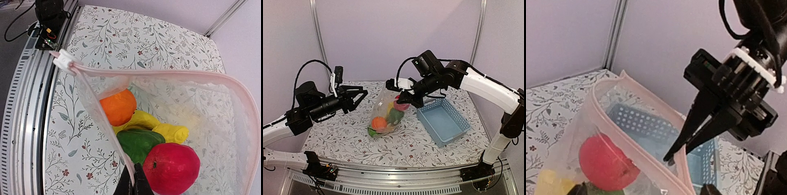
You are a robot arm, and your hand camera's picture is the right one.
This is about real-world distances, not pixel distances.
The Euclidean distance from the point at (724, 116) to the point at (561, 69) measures 73.6 cm.
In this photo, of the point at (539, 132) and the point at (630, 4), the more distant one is the point at (630, 4).
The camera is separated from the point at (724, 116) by 21.5 cm.
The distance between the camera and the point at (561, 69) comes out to 82.5 cm.
